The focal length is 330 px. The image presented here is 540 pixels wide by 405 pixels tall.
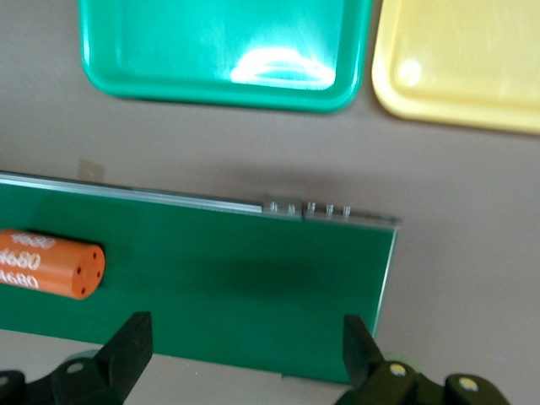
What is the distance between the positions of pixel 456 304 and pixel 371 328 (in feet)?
0.391

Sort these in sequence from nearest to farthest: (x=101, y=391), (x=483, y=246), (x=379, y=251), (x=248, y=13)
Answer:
(x=101, y=391) → (x=379, y=251) → (x=248, y=13) → (x=483, y=246)

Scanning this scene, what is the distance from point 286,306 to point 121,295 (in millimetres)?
151

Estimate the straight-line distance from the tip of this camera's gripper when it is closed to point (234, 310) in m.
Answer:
0.131

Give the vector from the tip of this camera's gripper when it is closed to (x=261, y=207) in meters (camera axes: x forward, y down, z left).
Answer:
(0.109, -0.056, -0.002)

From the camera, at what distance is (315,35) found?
293 millimetres

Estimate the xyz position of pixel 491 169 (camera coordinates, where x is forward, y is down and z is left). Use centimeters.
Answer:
(30.5, -3.3, -20.7)

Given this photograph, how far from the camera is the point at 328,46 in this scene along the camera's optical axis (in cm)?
29.4

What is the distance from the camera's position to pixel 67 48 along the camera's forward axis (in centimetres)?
31.8

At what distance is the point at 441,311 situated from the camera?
1.126ft

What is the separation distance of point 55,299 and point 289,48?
0.321 m

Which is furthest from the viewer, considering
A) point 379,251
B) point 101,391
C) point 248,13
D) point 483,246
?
point 483,246

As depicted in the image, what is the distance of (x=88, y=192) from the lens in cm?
27.8

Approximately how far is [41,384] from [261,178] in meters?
0.248

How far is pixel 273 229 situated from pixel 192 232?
69 millimetres

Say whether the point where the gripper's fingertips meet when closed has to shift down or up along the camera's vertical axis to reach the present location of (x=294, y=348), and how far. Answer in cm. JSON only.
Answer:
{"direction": "down", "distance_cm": 7.0}

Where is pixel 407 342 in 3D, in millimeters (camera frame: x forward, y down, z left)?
(355, 152, -149)

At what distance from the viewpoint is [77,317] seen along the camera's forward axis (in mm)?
306

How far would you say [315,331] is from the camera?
0.941ft

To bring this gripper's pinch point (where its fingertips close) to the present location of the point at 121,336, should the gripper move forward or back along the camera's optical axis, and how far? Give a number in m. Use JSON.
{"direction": "back", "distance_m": 0.038}

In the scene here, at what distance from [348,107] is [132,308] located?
0.272 metres

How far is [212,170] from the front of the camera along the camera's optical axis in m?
0.332

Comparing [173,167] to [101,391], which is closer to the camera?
[101,391]

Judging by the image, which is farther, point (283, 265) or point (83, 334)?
point (83, 334)

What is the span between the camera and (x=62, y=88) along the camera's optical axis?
12.90 inches

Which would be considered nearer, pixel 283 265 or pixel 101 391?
pixel 101 391

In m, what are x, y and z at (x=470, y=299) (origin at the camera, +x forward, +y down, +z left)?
(0.337, 0.100, -0.206)
